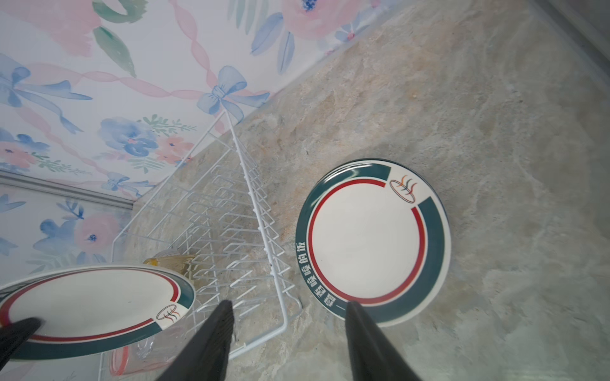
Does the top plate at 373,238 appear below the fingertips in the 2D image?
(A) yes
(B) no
B
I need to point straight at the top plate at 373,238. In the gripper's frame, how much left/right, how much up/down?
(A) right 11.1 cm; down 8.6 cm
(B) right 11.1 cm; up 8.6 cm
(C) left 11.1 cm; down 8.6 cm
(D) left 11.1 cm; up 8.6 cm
A
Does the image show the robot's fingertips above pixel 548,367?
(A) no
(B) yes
B
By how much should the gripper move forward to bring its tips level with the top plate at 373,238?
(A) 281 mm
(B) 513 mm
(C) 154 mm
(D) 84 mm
C
